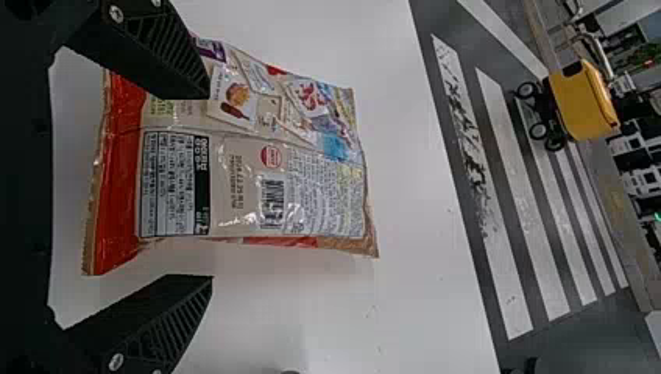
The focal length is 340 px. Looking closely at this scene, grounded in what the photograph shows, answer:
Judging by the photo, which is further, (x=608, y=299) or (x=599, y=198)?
(x=599, y=198)

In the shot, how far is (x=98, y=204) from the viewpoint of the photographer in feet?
0.572

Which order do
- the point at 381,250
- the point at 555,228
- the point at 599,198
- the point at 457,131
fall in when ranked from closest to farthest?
1. the point at 381,250
2. the point at 457,131
3. the point at 555,228
4. the point at 599,198

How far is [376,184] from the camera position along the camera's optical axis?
376 millimetres

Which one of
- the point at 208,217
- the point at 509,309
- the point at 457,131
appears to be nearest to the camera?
the point at 208,217

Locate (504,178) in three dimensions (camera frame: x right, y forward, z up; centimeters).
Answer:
(137.0, 274.4, 5.8)

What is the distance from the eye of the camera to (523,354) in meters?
2.051

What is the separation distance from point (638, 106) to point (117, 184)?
934.0cm

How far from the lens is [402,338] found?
0.328m

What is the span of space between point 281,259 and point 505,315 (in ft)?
7.297

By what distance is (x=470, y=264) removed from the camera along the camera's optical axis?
459 millimetres

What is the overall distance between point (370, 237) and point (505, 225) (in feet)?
8.193

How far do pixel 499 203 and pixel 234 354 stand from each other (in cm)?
264.2

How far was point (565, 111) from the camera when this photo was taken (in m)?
3.494

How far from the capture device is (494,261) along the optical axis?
85.68 inches

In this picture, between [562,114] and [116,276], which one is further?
[562,114]

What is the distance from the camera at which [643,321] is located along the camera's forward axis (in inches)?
177.88

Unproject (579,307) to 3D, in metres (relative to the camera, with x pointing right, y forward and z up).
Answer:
(2.182, 3.008, -1.098)

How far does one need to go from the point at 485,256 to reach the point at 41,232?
2296mm

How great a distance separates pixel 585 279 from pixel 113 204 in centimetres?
424.7

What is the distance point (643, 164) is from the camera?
6.863 m

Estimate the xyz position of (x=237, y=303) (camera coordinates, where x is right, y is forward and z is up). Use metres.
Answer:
(-0.067, 0.232, -0.081)

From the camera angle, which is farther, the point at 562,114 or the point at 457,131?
the point at 562,114
